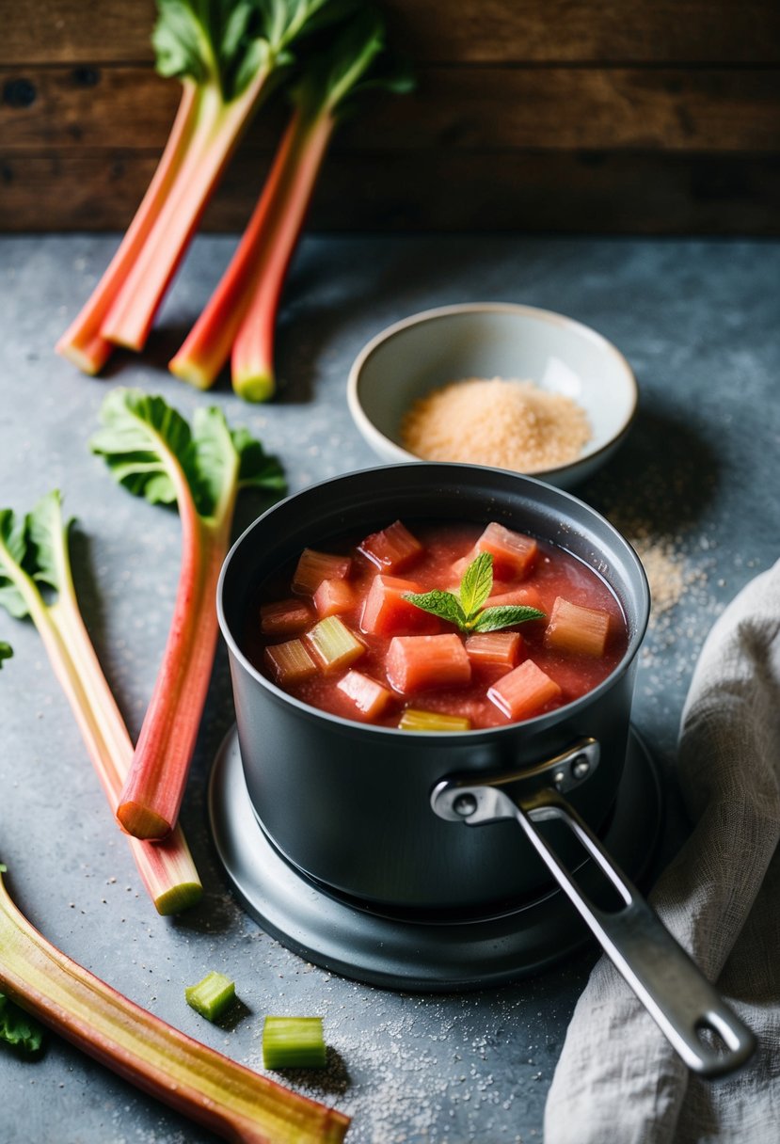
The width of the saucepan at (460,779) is 5.7in.
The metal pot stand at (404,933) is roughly 5.7in across.
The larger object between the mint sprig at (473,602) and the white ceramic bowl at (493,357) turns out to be the white ceramic bowl.
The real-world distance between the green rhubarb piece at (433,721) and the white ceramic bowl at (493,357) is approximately 14.2in.
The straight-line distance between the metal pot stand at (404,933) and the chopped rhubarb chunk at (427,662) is 3.8in.
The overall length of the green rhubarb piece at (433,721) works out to 0.9in.
